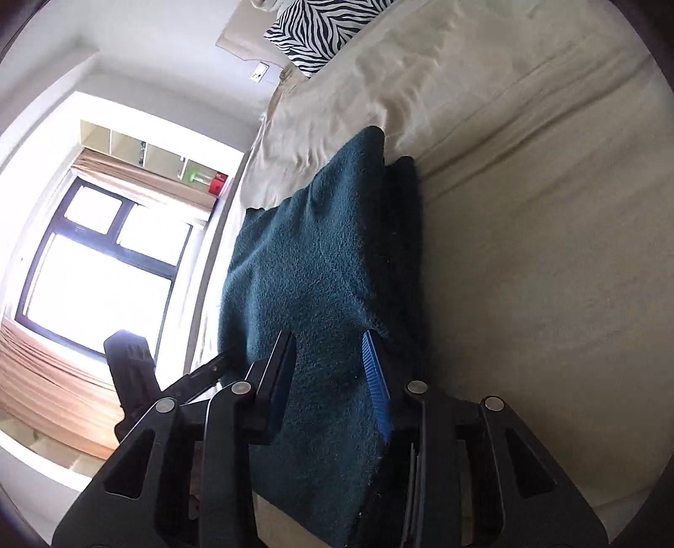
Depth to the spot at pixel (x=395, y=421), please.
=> Roughly 2.5 in from the viewpoint.
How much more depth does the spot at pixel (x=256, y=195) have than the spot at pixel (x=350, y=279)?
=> Looks like 17.5 in.
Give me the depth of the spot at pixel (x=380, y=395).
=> 3.0 in or so.
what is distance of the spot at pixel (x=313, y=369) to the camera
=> 5.8 in from the camera.
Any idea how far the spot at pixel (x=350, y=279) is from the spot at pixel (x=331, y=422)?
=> About 3.3 in, straight-line.
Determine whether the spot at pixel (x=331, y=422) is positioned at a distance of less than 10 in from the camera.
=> Yes
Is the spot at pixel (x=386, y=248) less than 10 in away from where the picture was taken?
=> Yes
